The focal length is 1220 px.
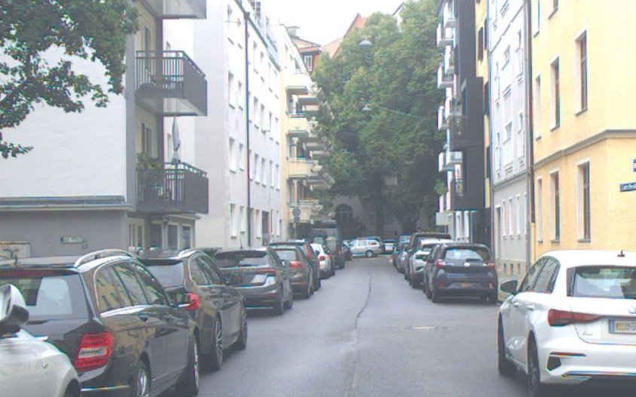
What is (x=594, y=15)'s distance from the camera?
3084 cm

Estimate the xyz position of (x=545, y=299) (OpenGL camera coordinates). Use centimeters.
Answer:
(221, -93, -1171)

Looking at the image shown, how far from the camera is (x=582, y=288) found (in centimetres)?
1094

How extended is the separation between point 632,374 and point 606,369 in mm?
249

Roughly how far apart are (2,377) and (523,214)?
40.5 metres

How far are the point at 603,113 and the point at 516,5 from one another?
53.7ft

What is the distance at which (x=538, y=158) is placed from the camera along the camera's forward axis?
41.2 metres

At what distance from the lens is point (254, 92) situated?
6471 centimetres

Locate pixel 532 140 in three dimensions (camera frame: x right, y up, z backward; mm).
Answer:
(7443, 1909, -41969)

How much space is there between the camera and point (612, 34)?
29352 millimetres

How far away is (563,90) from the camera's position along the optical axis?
3552 centimetres

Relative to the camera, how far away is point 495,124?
179ft

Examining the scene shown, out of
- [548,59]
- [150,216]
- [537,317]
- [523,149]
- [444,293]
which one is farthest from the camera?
[523,149]

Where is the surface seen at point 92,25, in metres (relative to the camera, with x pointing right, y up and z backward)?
(-3.26, 2.39, -18.05)

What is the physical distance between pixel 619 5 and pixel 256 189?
36.7 metres

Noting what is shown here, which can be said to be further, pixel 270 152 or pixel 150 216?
pixel 270 152

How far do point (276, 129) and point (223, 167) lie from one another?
24173 millimetres

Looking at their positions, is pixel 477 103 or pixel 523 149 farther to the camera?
pixel 477 103

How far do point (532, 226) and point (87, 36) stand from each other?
2512 centimetres

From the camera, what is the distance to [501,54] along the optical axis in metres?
51.1

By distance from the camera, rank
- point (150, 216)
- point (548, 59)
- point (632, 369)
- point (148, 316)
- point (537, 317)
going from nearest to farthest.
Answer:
point (148, 316)
point (632, 369)
point (537, 317)
point (150, 216)
point (548, 59)

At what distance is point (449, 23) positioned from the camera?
2833 inches

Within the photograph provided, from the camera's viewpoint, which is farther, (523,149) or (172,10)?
(523,149)
